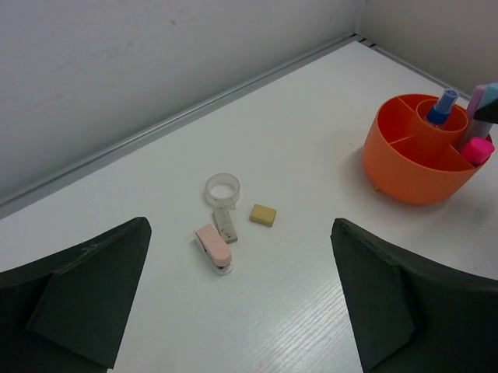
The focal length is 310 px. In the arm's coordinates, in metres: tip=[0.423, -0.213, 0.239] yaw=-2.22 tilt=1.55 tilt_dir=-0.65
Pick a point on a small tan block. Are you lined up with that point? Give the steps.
Small tan block: pixel (261, 214)
Where the gripper would land if lowered straight down: (247, 336)
Offset right in the image ≈ 0.019 m
Offset up in the image ≈ 0.152 m
Image right, in the arm's axes = (cos(yaw), sin(yaw)) = (cos(-2.22), sin(-2.22)) = (-0.605, -0.797)
Image up, in the arm's axes = (-sin(yaw), cos(yaw)) = (0.797, -0.605)
Move = offset right × image right + offset up × image up = 0.019 × (-0.605, -0.797) + 0.152 × (0.797, -0.605) = (0.110, -0.107) m
Goal = tip + move = (0.423, -0.213) + (0.110, -0.107) = (0.533, -0.320) m
Length of the move = √(0.110² + (-0.107)²) = 0.153 m
Lined up (within 0.02 m)? 0.153 ≥ 0.02, so no
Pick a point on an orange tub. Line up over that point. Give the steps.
Orange tub: pixel (417, 182)
Where the gripper would land if lowered straight down: (247, 336)
Offset right in the image ≈ 0.216 m
Offset up in the image ≈ 0.165 m
Image right, in the arm's axes = (cos(yaw), sin(yaw)) = (cos(-2.22), sin(-2.22)) = (-0.605, -0.797)
Image up, in the arm's axes = (-sin(yaw), cos(yaw)) = (0.797, -0.605)
Move = offset right × image right + offset up × image up = 0.216 × (-0.605, -0.797) + 0.165 × (0.797, -0.605) = (0.001, -0.272) m
Goal = tip + move = (0.423, -0.213) + (0.001, -0.272) = (0.424, -0.485) m
Length of the move = √(0.001² + (-0.272)²) = 0.272 m
Lined up to begin with (within 0.02 m)? 0.272 ≥ 0.02, so no
